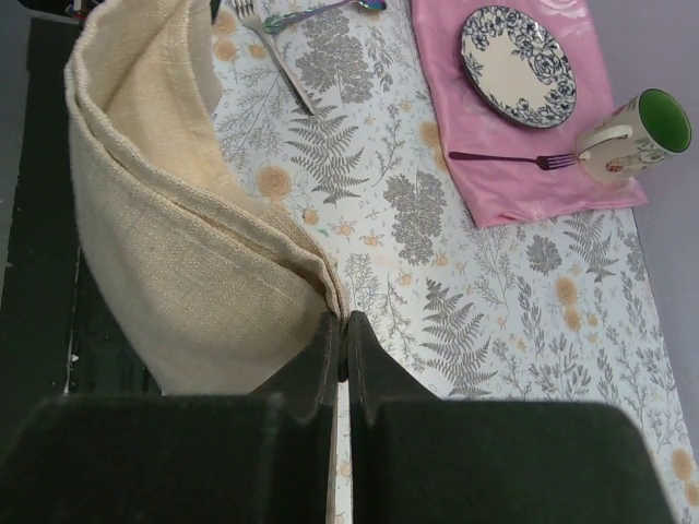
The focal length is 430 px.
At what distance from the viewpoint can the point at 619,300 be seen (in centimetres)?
63.2

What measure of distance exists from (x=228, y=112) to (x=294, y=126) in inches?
3.02

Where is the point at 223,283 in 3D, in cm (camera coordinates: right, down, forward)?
(-4.2, 0.6, 14.4)

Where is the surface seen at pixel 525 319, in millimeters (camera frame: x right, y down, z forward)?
(232, 69, 563)

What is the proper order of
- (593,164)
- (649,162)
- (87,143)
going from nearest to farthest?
(87,143) < (649,162) < (593,164)

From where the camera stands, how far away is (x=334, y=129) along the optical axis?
0.53 m

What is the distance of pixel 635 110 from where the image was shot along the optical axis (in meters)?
0.59

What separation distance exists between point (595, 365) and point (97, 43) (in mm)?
649

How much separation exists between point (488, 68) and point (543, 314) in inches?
14.79

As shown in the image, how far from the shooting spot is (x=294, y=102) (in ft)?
1.72

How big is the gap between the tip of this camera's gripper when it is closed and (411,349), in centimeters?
36.1

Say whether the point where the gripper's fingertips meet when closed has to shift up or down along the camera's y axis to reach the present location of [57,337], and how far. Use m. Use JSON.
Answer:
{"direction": "down", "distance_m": 0.044}

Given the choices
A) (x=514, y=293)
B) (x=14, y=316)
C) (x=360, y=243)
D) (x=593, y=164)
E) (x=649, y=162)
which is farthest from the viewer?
(x=593, y=164)

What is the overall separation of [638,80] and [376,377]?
861 millimetres

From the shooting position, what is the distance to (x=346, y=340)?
0.397ft

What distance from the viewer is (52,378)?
0.37 meters

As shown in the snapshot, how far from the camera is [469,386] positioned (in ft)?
1.67

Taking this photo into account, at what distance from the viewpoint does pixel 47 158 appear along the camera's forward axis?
41.2cm

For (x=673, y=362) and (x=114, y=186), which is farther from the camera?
(x=673, y=362)

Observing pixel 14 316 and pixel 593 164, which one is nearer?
pixel 14 316

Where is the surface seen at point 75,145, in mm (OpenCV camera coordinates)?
(-87, -38, 134)

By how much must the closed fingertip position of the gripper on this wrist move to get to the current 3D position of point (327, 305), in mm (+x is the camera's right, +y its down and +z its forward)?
(-7, -5, 4)

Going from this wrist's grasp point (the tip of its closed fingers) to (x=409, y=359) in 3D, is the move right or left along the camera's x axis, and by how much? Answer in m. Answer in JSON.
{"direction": "right", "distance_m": 0.069}

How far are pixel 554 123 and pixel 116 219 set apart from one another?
26.56 inches

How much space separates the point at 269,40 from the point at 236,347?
0.49 meters

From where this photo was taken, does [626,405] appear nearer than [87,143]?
No

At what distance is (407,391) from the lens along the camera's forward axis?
8.0 cm
